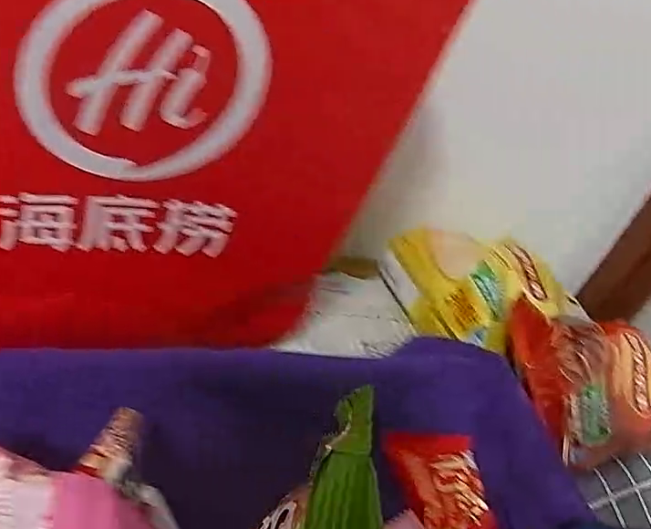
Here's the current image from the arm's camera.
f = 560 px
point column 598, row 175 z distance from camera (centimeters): 52.2
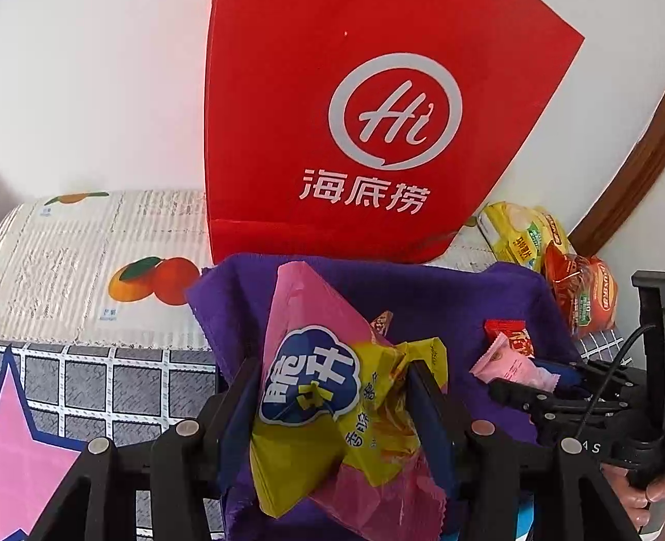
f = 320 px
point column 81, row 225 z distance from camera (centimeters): 24.4
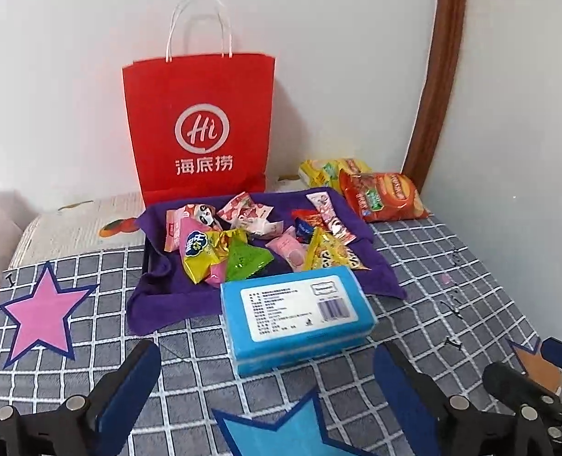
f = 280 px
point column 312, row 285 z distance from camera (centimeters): 30.9
